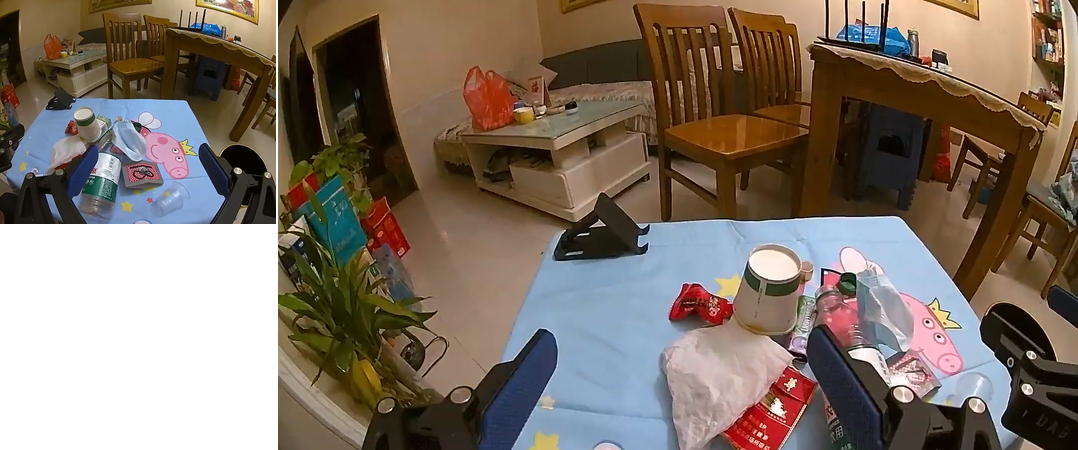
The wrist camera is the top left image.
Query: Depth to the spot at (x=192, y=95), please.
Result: 147.1 centimeters.
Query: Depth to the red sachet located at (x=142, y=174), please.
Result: 22.0 centimeters.
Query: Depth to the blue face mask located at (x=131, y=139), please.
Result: 25.4 centimeters.
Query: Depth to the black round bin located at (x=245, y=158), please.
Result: 32.2 centimeters.
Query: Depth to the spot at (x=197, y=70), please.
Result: 128.3 centimeters.
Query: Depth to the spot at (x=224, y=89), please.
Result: 167.0 centimeters.
